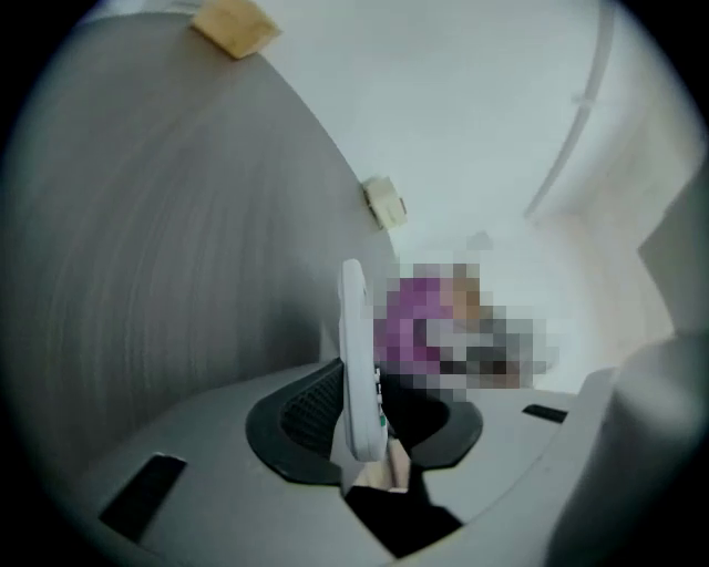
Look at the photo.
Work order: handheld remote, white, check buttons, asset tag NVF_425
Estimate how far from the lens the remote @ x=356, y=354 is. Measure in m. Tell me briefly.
About 0.097 meters.

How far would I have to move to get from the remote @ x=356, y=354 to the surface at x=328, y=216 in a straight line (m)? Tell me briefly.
About 0.217 meters apart.

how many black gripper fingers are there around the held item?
There are two black fingers.

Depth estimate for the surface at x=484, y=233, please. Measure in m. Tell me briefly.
About 1.312 meters from the camera.

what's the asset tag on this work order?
NVF_425

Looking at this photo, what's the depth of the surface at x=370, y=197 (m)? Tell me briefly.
Its depth is about 0.651 meters.

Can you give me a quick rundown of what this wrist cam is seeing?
A gripper is holding a slim white device with buttons, seen edge-on. A big grey panel fills the left side, with tan and beige blocky pieces along its edge, and there are pale walls behind. Part of the background is pixelated, with purple and grey patches.

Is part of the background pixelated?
Yes, it's pixelated.

